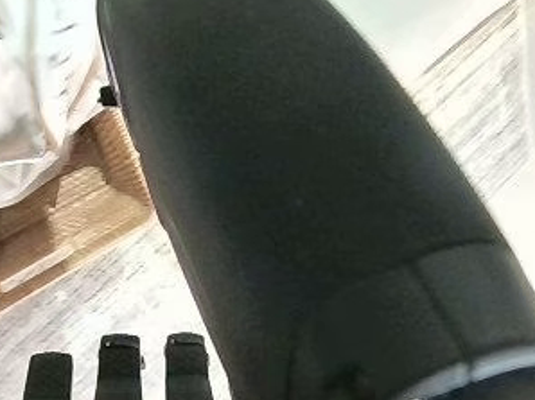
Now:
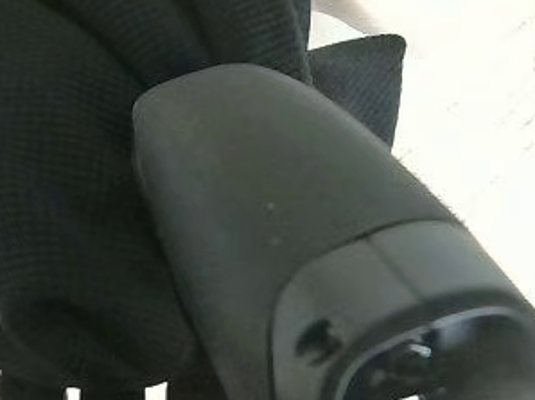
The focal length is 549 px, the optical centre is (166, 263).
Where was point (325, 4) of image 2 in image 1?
hidden
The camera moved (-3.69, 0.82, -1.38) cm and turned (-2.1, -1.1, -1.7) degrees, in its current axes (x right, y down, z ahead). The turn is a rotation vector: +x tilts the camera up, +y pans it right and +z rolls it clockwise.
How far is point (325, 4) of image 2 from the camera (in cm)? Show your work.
Match in image 1: hidden, so can't triangulate
Depth ≈ 53.2 cm
